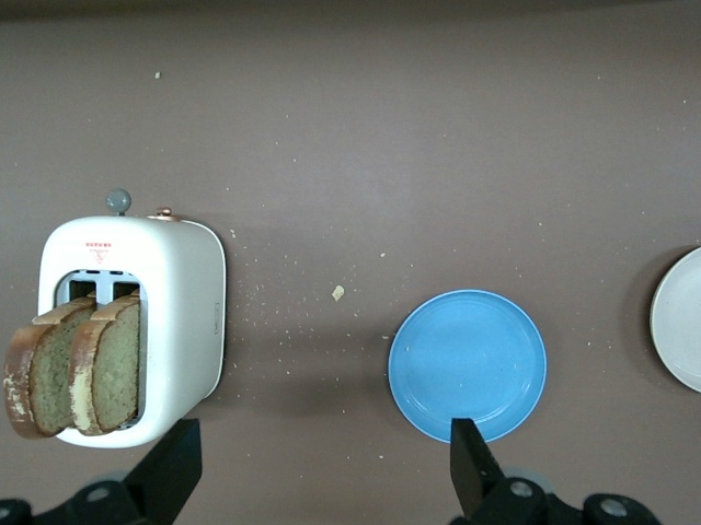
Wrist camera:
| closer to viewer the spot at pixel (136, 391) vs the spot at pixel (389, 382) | the spot at pixel (136, 391) |
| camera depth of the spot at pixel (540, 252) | 542 mm |
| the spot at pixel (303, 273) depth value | 547 mm |
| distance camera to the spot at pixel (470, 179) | 539 mm |
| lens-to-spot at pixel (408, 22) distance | 529 mm |
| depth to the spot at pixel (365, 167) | 539 mm |
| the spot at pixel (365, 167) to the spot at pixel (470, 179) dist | 134 mm |
